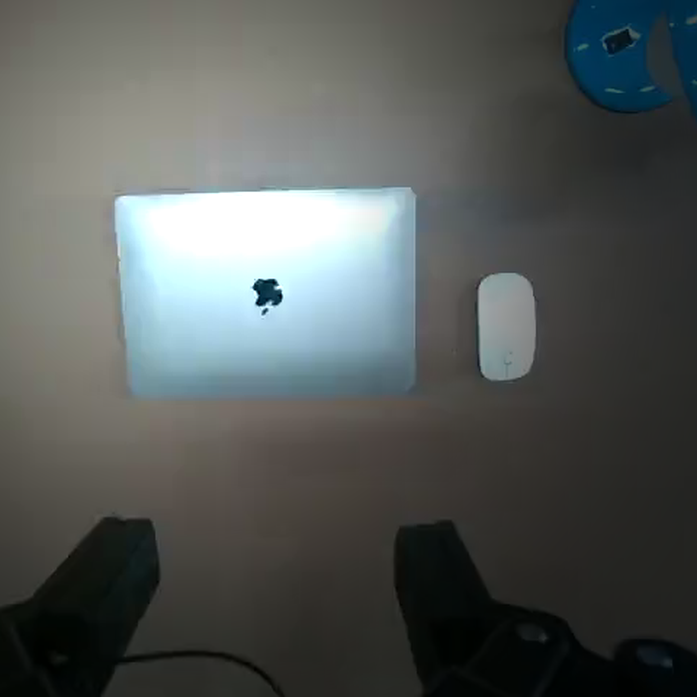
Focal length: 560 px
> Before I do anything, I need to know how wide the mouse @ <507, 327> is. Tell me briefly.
0.062 m
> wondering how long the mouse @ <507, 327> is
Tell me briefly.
Estimated 0.112 m.
